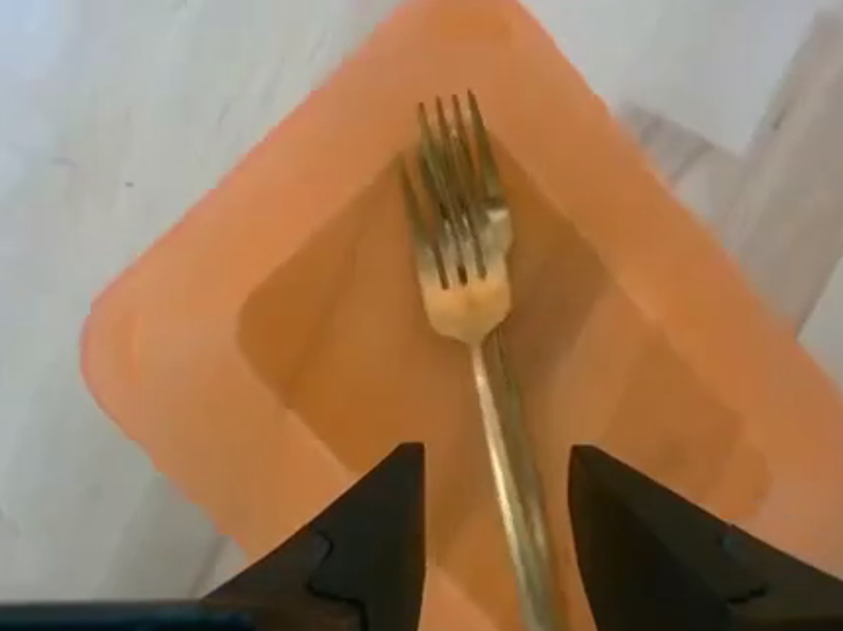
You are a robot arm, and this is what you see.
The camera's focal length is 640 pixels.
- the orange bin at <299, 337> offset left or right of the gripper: left by 5.6 cm
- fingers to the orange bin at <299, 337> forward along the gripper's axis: 10.0 cm
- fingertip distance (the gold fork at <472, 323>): 9.4 cm
